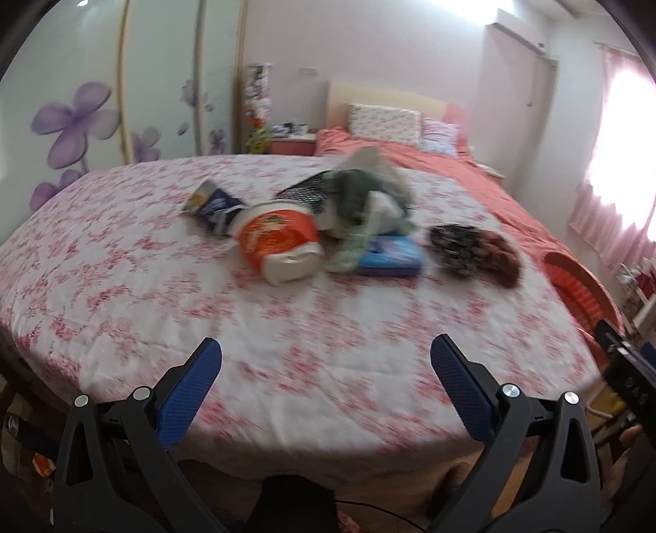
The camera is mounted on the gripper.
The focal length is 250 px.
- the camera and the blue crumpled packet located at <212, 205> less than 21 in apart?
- Yep
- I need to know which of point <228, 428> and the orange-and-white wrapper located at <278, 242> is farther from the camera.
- The orange-and-white wrapper located at <278, 242>
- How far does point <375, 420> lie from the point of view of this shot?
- About 5.5 in
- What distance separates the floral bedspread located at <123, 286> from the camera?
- About 7.9 in
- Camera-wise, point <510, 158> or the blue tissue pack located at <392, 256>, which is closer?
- The blue tissue pack located at <392, 256>
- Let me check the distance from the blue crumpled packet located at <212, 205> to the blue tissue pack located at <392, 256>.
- About 8.7 in
